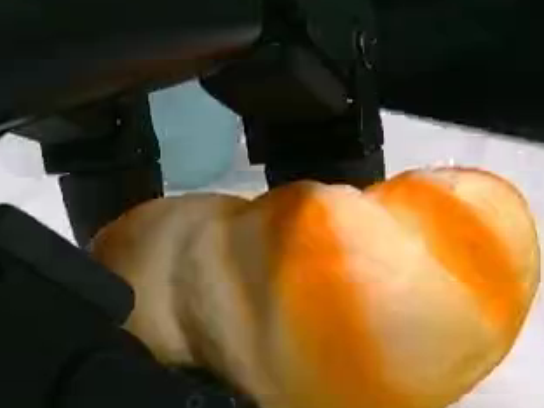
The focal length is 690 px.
please estimate depth for the spot at <407, 93>
Options: 32.4cm | 18.7cm | 56.3cm
56.3cm
Please give distance of the spot at <492, 377> from the spot at <393, 117>.
Options: 11.1cm | 23.7cm
23.7cm
is the spot at <510, 377> closer than 20cm to the camera
Options: No | Yes
No
Which is the far one, the spot at <393, 117> or the spot at <511, 382>?
Options: the spot at <511, 382> | the spot at <393, 117>
the spot at <393, 117>
distance camera the spot at <431, 156>
Options: 138.4cm | 59.8cm | 39.3cm | 91.0cm
39.3cm
